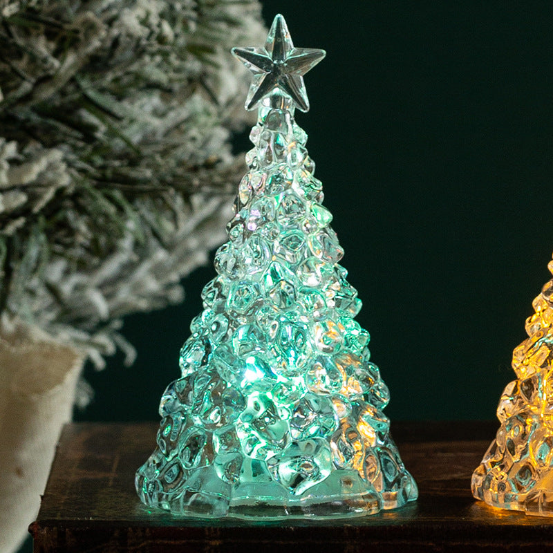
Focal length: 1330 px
**To grasp the star topper near (278, 66), what opening width is needed? Roughly is fine. Reply in plain English.**
2 centimetres, roughly.

**Check the length of the tree base near (275, 498). Roughly is fine. Reply in plain English.**
Best guess, 7 centimetres.

**please estimate depth for the tree base near (275, 498)
Roughly is fine. Reply in plain English.**
About 32 centimetres.

